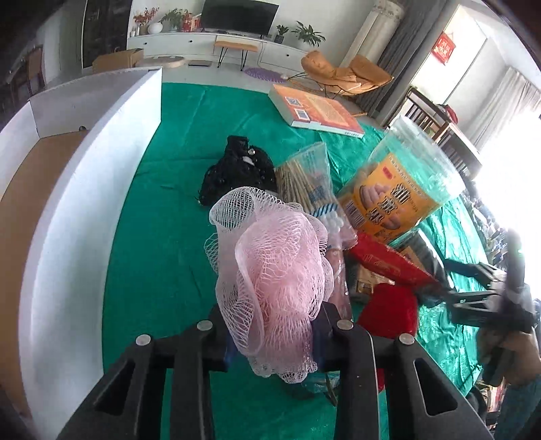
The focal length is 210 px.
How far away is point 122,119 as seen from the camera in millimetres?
148

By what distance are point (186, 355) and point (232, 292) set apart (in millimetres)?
39

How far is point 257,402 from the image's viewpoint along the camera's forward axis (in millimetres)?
144

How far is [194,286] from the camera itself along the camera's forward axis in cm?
18.5

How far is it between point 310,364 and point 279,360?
0.02 metres

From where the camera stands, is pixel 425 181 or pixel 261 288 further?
pixel 425 181

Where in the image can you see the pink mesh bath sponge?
(271, 270)

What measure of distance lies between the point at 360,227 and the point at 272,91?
38.8cm

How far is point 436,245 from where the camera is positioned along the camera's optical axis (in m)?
0.34

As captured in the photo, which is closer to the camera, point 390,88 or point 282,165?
point 282,165

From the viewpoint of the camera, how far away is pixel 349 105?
6.918 ft

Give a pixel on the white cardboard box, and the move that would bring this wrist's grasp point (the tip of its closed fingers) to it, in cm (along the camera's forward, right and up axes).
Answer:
(101,162), offset (-0.2, -15.0, 9.6)

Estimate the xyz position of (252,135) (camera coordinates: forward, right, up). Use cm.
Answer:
(32.9, -3.6, 16.6)

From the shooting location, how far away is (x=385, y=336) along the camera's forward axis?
5.86 inches

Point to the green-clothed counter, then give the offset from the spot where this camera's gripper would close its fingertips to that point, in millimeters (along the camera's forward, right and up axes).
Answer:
(162, 237), offset (67, -116, 30)

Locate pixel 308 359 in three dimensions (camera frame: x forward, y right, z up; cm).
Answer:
(9.4, 1.8, -6.6)

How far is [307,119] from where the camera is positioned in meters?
0.38

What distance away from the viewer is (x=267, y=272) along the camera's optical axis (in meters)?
0.10

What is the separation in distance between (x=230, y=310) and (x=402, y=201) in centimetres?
20.6
